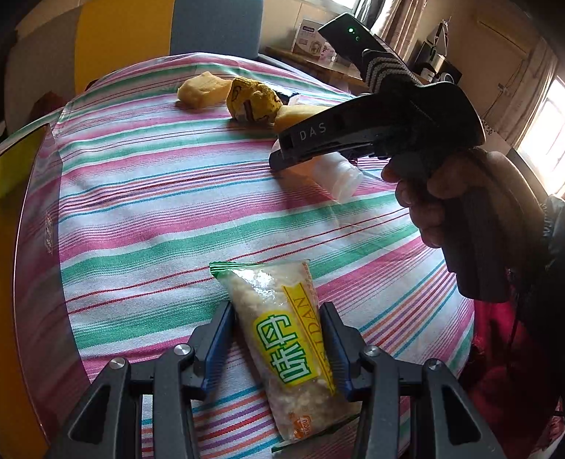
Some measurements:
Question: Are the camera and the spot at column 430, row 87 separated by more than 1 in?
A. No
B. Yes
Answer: B

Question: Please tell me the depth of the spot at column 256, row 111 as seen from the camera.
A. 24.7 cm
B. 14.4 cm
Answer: A

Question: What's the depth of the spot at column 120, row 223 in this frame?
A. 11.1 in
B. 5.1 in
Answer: B

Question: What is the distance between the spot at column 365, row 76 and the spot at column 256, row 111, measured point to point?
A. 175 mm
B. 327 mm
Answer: A

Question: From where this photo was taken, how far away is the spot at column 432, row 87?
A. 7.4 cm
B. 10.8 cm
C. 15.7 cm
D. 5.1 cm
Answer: A

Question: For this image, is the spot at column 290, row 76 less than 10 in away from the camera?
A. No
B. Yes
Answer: A

